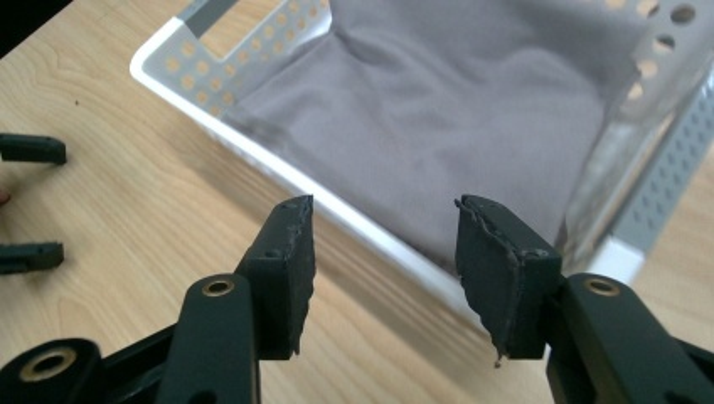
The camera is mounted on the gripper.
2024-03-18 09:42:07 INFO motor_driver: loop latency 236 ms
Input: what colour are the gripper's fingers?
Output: black
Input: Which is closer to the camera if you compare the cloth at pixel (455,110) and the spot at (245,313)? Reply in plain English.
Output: Should be the spot at (245,313).
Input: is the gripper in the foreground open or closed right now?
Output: it's open, with a clear gap between the two fingers.
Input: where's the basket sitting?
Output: the basket is on a wooden-looking tabletop.
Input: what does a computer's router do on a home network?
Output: passes data between devices and the internet
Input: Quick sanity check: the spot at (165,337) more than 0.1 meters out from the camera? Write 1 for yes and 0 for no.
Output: 0
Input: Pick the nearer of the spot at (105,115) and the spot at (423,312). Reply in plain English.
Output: The spot at (423,312) is nearer the lens.
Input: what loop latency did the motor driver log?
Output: it logged a loop latency of 236 ms.
